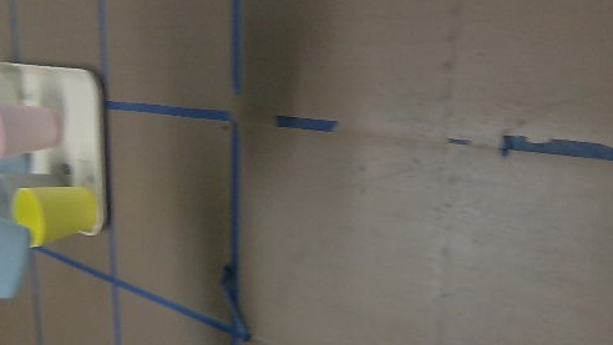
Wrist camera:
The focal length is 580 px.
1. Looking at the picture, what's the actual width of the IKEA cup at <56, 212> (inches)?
2.7 inches.
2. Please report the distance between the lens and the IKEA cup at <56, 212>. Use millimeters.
723 millimeters.
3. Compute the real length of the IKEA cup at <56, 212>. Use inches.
4.1 inches.
